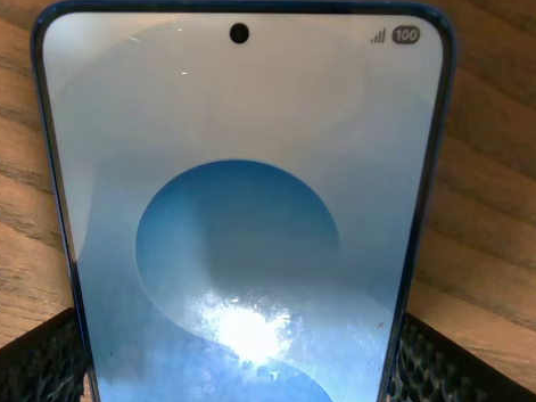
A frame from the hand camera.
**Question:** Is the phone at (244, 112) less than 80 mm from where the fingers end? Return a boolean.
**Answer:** true

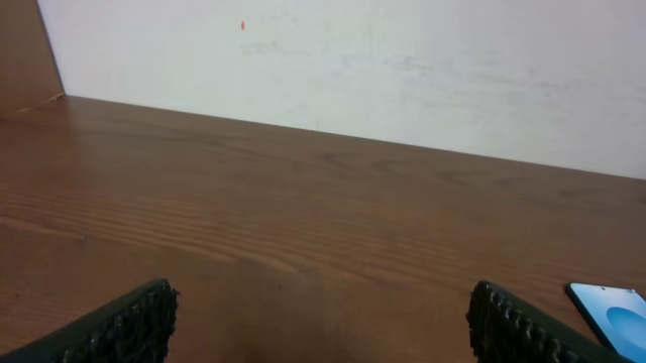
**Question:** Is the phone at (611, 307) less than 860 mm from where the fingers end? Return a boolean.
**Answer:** true

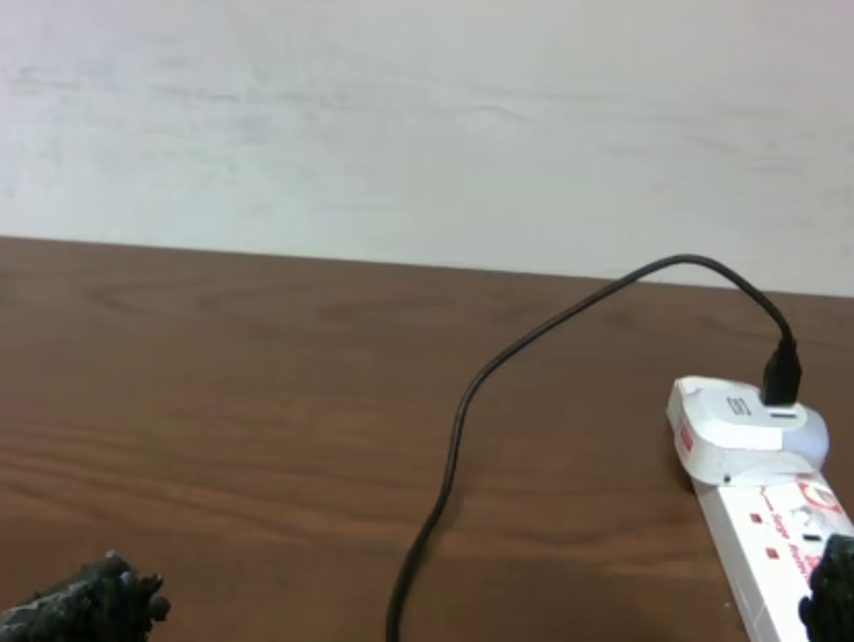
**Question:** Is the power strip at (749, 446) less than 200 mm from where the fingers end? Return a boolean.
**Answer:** false

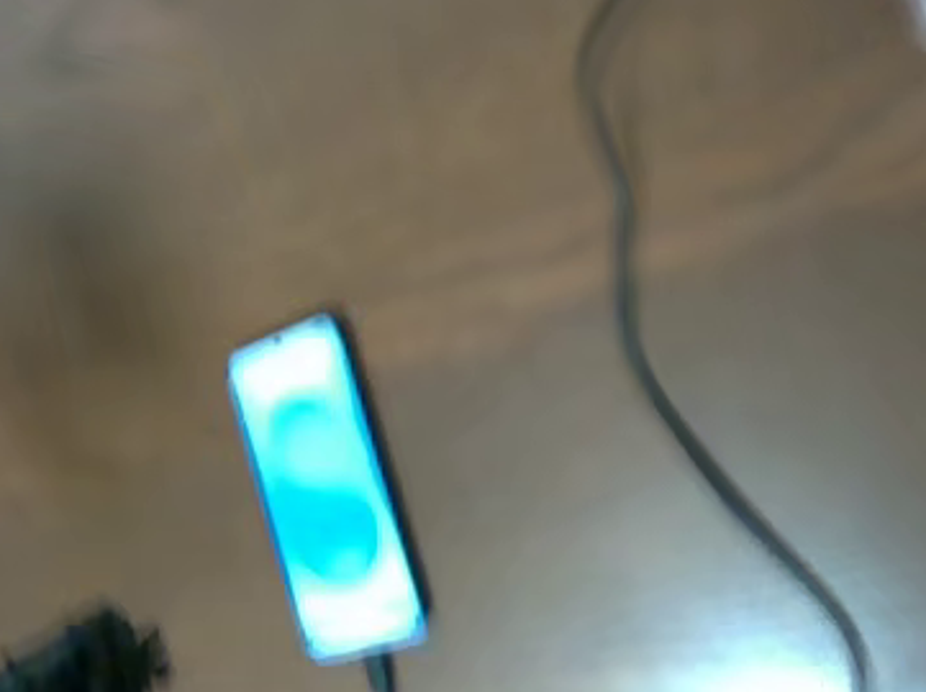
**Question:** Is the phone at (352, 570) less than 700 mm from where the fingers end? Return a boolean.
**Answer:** true

